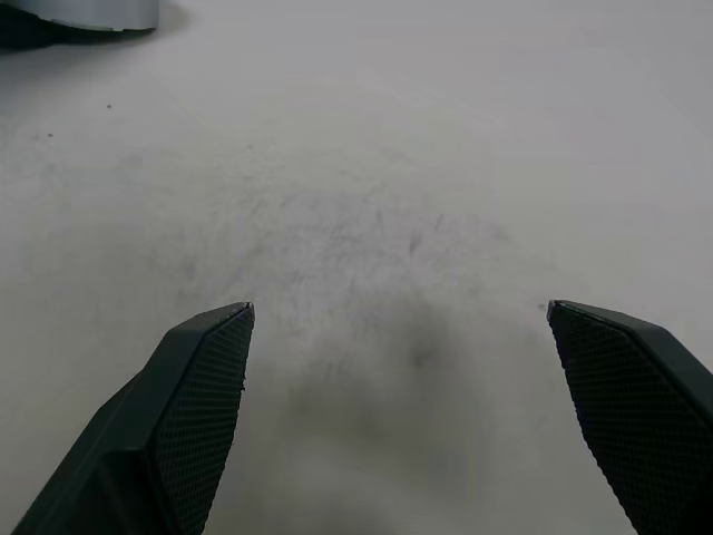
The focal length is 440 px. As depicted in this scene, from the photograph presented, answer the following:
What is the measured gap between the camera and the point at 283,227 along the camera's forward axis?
0.523 ft

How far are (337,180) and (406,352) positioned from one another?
3.16 inches

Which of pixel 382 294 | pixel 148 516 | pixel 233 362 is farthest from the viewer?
pixel 382 294

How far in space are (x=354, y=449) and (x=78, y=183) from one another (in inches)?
5.75

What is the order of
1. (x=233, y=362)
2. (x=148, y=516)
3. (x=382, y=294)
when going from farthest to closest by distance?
(x=382, y=294) > (x=233, y=362) > (x=148, y=516)

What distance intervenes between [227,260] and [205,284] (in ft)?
0.039

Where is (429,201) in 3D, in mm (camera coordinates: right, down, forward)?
(30, -27, 172)

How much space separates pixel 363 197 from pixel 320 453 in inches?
3.84

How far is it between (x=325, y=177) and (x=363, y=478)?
0.114 meters

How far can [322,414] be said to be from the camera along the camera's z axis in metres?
0.115

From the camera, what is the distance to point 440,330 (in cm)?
13.4

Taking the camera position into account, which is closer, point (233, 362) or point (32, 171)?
point (233, 362)

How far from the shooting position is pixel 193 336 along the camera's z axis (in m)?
0.076

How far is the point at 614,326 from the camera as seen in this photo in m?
0.080

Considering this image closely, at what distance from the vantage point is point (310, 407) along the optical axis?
0.383 feet

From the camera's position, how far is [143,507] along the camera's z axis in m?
0.060

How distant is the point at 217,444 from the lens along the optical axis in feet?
0.261

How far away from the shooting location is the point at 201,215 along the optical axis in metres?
0.161

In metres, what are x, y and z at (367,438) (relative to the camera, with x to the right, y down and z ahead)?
(0.004, 0.043, 0.112)

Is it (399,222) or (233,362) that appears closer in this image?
(233,362)

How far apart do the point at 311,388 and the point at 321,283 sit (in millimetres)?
37

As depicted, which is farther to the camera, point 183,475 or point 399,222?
point 399,222

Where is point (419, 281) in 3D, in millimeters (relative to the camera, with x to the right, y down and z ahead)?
(22, 4, 147)
